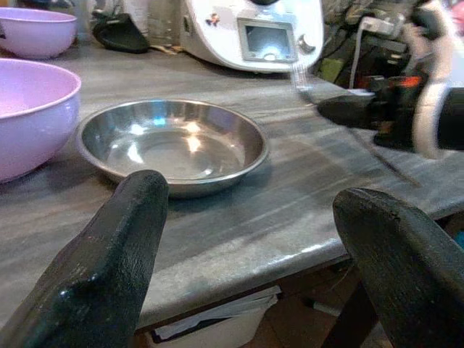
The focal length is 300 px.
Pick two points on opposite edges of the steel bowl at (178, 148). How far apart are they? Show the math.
True size ≈ 14.9 cm
Opposite edges: (78, 148), (267, 148)
Apparent size = 267 − 78 = 189 px
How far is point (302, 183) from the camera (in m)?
0.268
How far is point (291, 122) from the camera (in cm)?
38.9
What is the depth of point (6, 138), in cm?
17.3
